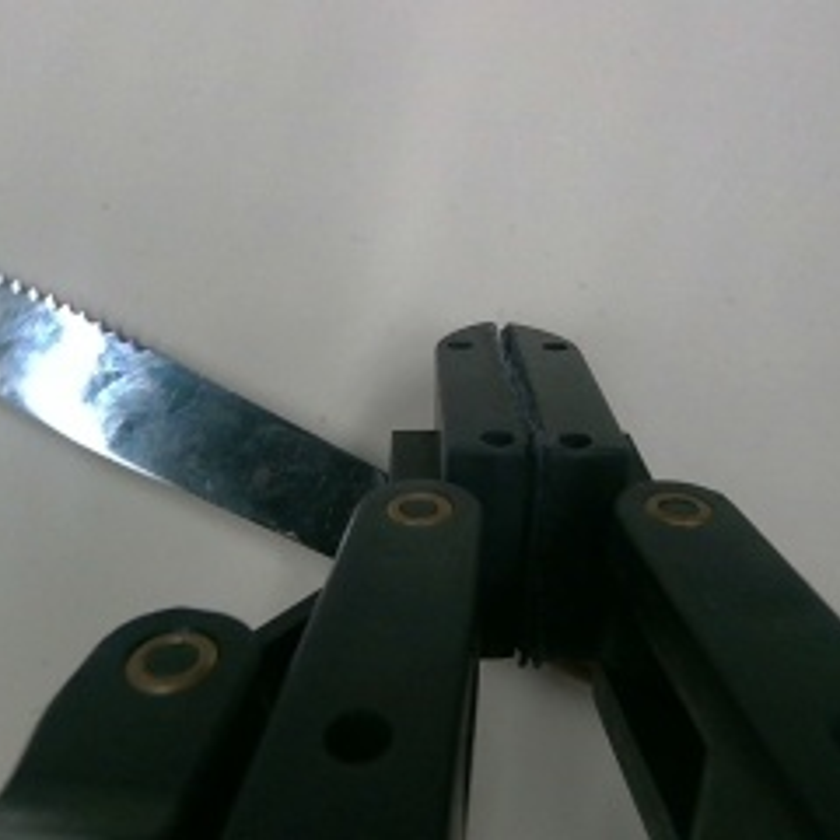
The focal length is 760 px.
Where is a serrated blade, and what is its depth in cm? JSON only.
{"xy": [57, 369], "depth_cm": 10.5}
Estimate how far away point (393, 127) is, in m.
0.11
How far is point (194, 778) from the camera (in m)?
0.05
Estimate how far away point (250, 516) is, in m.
0.11
